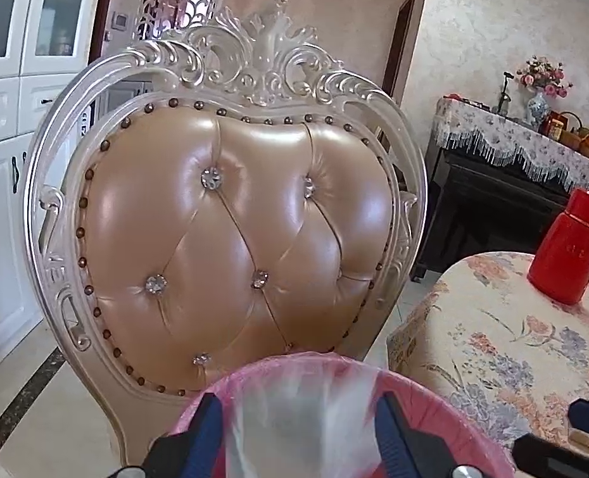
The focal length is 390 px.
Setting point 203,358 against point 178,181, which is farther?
point 203,358

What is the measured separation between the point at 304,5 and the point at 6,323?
12.291ft

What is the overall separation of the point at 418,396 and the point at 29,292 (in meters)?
1.520

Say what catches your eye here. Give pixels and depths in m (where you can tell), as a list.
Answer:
- chair [231,219]: 0.426 m
- black piano [498,207]: 2.283 m
- clear crumpled plastic bag [301,473]
- pale polished floor [44,440]: 0.891 m

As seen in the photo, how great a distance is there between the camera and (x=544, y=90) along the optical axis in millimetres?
2224

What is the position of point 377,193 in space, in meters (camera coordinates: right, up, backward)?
(0.113, 0.065, -0.531)

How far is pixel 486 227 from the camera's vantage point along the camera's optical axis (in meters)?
2.349

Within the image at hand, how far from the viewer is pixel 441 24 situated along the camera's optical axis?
234.2 cm

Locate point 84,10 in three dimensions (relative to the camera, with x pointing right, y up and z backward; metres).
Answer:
(-0.813, 0.951, -1.195)

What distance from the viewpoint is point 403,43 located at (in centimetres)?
314.0

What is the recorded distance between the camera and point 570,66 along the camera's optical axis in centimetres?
225.2

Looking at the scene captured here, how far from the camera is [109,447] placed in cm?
93.9

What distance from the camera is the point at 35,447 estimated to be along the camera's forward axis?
33.80 inches

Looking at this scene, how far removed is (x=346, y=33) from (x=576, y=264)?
11.858ft

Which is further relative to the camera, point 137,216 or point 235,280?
point 235,280

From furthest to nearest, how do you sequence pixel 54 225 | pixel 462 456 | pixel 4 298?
pixel 4 298 → pixel 54 225 → pixel 462 456

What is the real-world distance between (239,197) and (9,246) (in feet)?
3.840

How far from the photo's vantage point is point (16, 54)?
3.026 feet
